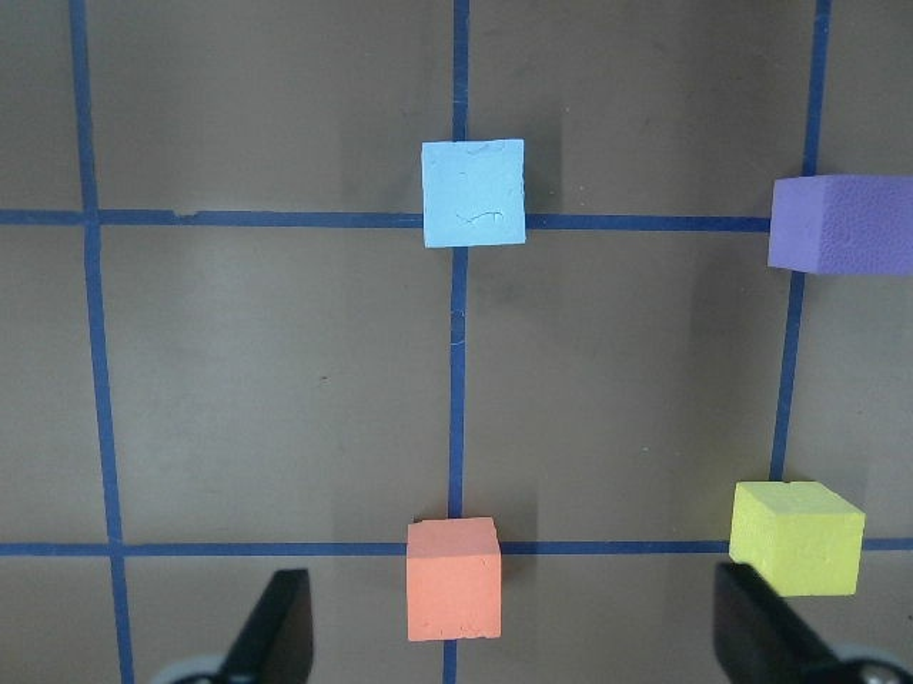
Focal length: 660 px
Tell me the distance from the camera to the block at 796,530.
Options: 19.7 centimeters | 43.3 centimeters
43.3 centimeters
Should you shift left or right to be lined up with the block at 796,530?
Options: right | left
right
